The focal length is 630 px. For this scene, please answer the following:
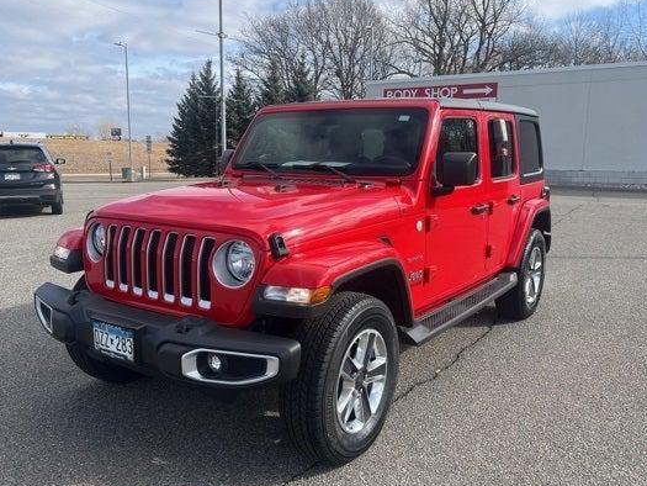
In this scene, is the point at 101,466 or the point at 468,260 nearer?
the point at 101,466

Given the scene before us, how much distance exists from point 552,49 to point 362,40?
45.4 feet

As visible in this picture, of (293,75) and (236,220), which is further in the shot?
(293,75)

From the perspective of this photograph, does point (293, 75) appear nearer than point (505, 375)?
No

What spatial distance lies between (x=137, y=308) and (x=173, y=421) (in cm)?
79

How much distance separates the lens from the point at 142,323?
3.07m

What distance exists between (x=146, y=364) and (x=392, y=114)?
2.34 meters

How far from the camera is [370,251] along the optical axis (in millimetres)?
3352

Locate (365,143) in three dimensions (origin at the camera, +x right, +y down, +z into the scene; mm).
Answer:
(279, -663, 4245)

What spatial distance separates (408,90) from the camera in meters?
25.3

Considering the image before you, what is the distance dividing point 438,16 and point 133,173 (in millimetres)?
24016

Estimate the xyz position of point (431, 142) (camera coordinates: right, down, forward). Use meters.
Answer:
(0.70, -0.65, 4.11)

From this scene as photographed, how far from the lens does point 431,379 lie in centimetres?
443

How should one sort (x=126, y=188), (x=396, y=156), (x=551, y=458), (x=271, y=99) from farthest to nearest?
1. (x=271, y=99)
2. (x=126, y=188)
3. (x=396, y=156)
4. (x=551, y=458)

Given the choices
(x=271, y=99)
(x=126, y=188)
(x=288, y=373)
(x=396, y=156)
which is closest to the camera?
(x=288, y=373)

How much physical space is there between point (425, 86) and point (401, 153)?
74.5 ft

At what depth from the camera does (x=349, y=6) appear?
4488cm

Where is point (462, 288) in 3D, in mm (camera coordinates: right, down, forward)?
(1028, 334, 4687)

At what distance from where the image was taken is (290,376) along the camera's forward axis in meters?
2.81

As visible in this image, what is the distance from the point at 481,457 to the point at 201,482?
4.83 ft

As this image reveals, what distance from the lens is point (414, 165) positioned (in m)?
4.03

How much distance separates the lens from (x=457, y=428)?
3672 millimetres

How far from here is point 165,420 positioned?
3.68 m
